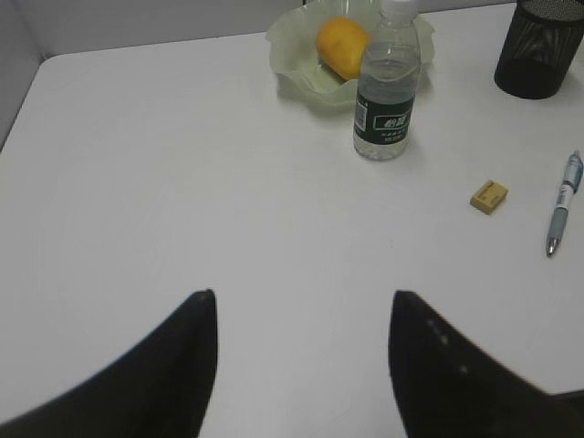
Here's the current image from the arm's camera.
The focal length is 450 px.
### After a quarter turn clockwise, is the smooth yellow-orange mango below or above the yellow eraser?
Above.

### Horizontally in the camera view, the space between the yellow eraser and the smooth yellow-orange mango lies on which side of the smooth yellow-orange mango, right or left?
Right.

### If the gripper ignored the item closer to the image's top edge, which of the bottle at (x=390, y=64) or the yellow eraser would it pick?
The yellow eraser.

